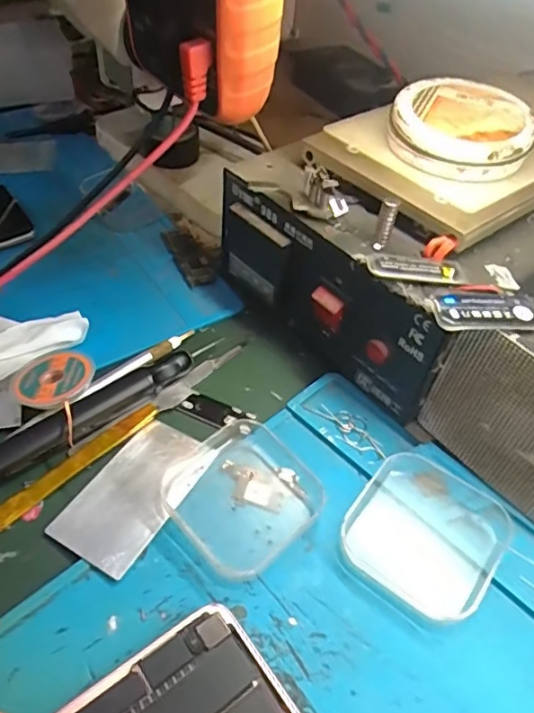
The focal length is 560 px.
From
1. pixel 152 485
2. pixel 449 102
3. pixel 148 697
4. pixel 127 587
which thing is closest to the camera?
pixel 148 697

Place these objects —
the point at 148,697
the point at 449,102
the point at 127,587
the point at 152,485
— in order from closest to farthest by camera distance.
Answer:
the point at 148,697, the point at 127,587, the point at 152,485, the point at 449,102

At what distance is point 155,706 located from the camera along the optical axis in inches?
8.21

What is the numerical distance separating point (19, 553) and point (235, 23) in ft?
0.807

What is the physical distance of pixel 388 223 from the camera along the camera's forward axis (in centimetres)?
27.1

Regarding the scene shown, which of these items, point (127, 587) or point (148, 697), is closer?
point (148, 697)

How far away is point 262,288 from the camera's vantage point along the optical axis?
33.6 centimetres

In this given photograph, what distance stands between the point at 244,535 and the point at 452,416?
119 mm

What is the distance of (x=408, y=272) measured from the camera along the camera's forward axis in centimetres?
26.2

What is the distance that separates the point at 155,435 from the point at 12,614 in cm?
10.6

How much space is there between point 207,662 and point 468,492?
14.8 centimetres

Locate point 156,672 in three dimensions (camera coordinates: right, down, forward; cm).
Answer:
(-4.3, 12.2, 21.5)

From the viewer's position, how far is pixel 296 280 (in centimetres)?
31.5

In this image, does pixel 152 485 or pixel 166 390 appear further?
pixel 166 390

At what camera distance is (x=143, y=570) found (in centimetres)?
24.7

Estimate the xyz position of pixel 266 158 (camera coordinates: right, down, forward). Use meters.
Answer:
(0.000, -0.119, 0.336)

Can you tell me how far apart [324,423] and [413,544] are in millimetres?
77

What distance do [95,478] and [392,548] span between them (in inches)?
5.79

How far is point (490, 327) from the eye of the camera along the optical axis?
0.240 m

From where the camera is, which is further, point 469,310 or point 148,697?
point 469,310

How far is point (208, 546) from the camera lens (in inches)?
10.16

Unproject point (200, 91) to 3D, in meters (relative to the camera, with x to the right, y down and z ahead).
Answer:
(-0.029, -0.117, 0.246)

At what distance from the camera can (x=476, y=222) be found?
0.889 feet
